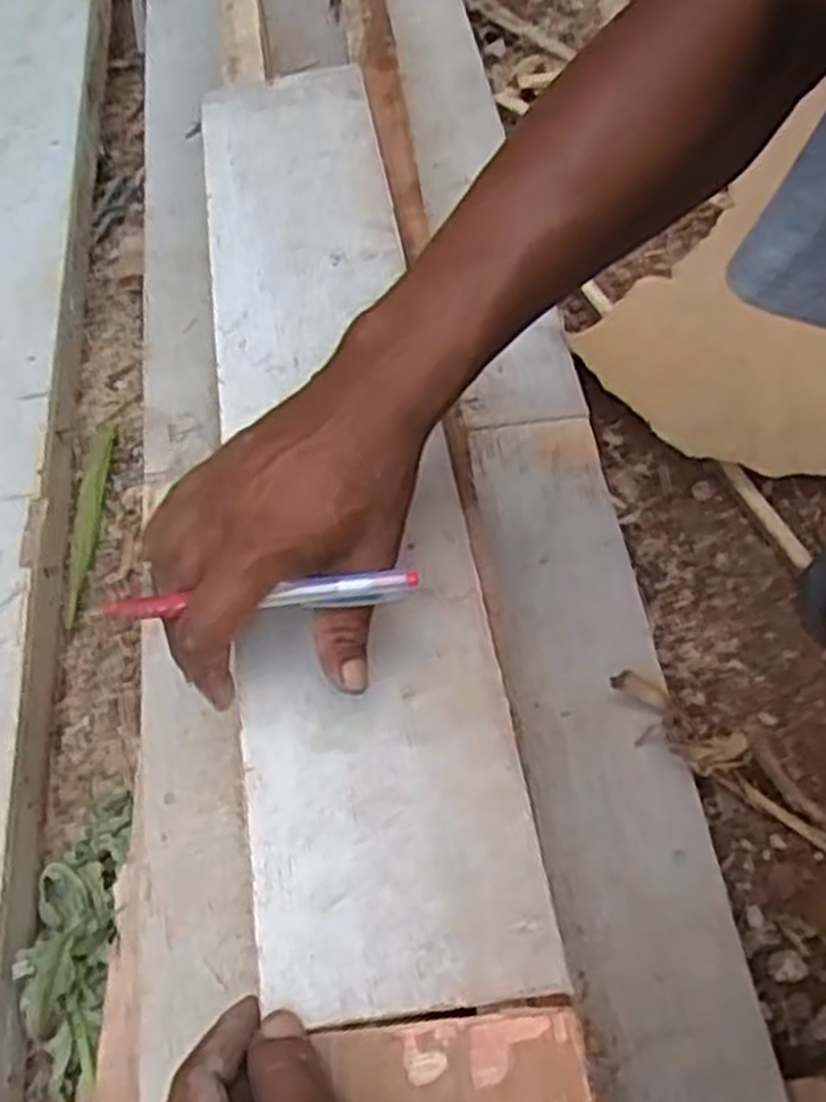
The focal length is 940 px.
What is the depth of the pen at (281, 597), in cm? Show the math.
Opposite edges: (105, 615), (419, 585)
Real span across the line of sight: about 13.0 cm
Span in the image = sqrt((419 - 105)^2 + (615 - 585)^2) = 315 px
Depth = focal length * real span / span in the image = 940 * 13.0 / 315 = 38.8 cm
